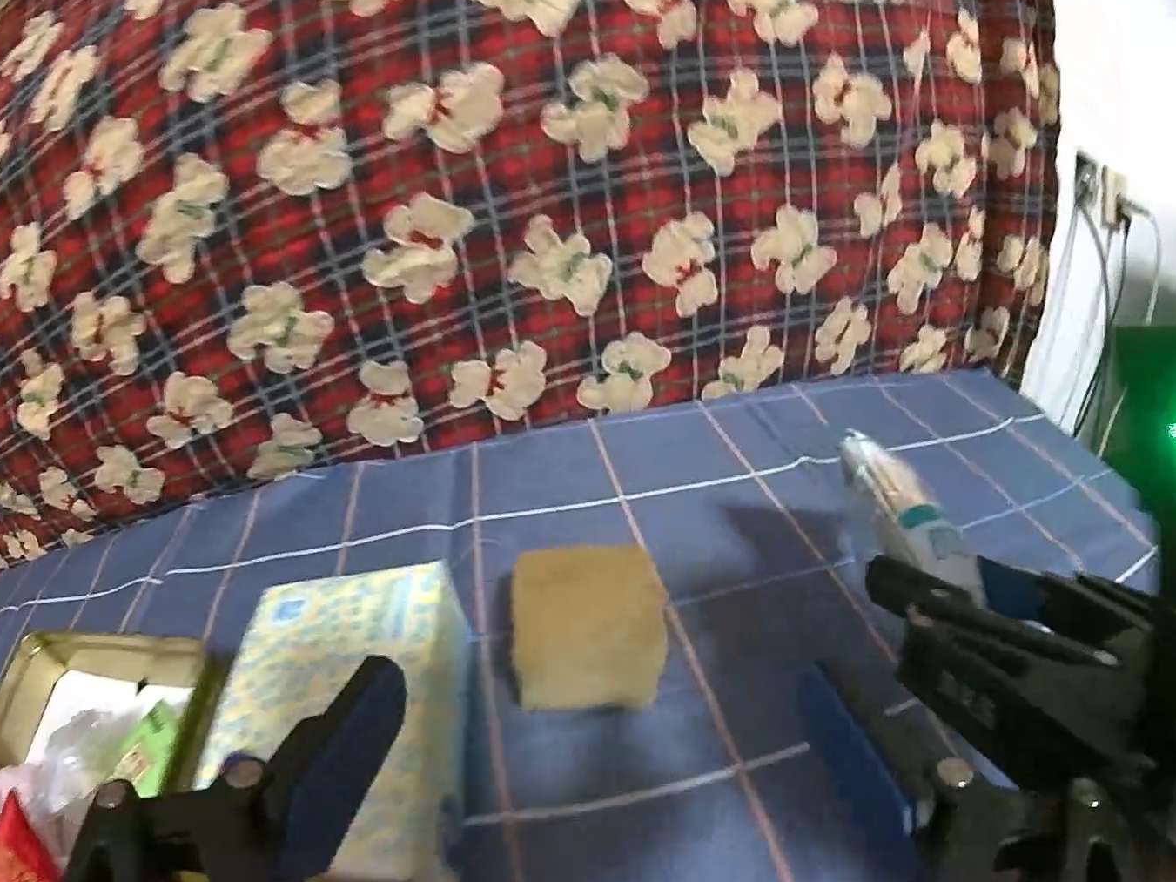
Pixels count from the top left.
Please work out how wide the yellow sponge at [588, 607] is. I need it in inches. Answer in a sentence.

I'd say 2.3 inches.

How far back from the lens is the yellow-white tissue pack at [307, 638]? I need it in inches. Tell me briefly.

Somewhere near 7.0 inches.

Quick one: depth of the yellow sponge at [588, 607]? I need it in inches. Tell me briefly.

8.1 inches, roughly.

